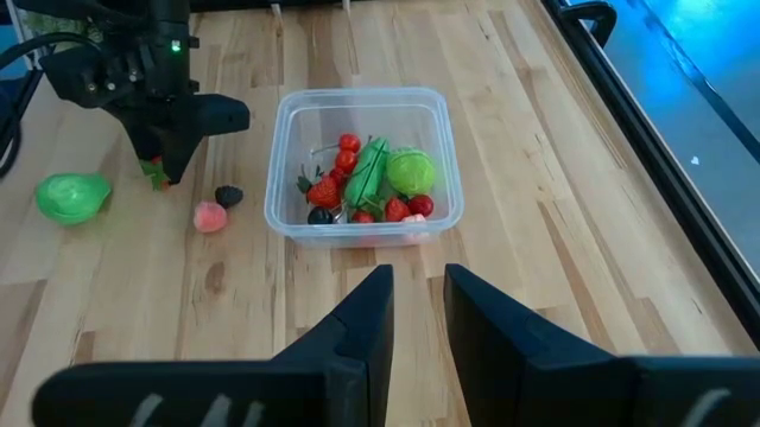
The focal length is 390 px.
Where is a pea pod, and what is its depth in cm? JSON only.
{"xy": [362, 185], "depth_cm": 37.7}
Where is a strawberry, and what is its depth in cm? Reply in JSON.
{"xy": [397, 209], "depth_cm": 37.0}
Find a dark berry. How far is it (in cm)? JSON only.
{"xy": [228, 195], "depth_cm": 38.8}
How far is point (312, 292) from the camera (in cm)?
35.6
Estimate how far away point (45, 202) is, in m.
0.352
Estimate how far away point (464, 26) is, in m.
0.574
